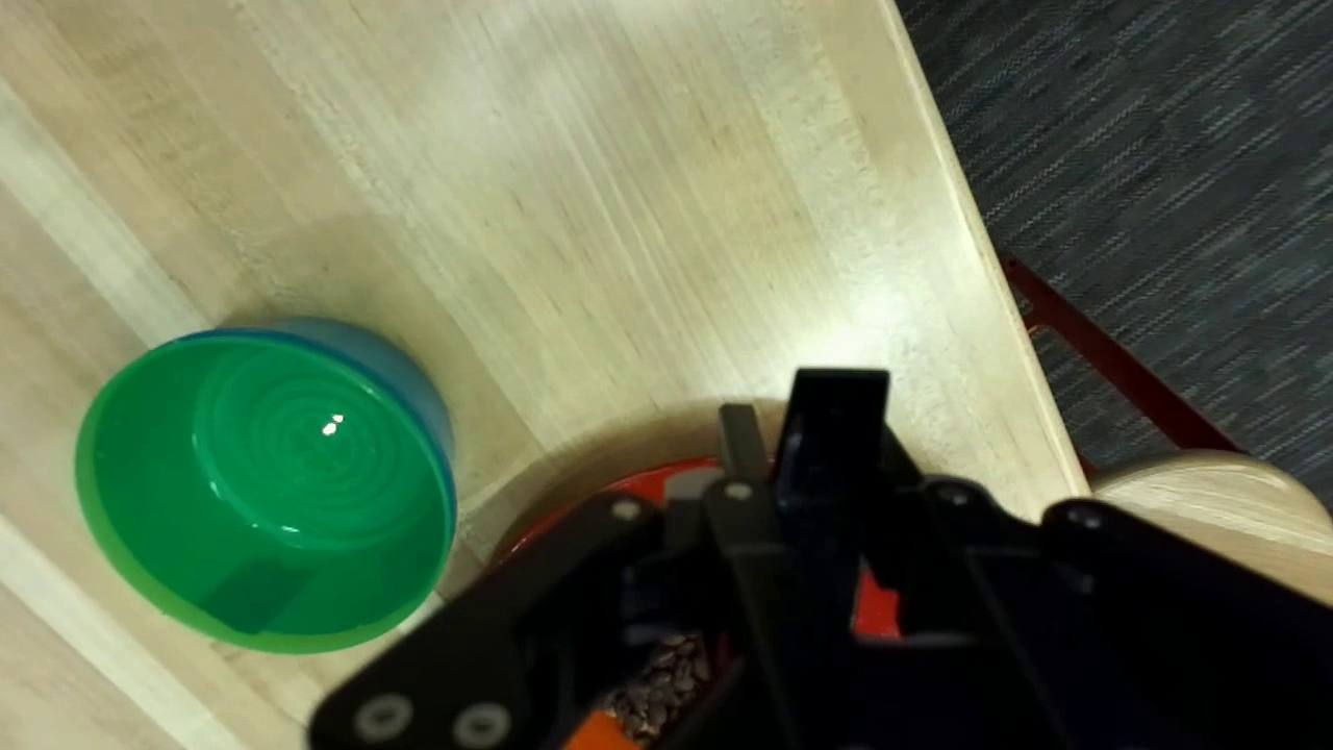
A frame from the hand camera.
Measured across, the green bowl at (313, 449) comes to 12.2cm.
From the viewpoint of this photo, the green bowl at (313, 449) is 29.2cm away.
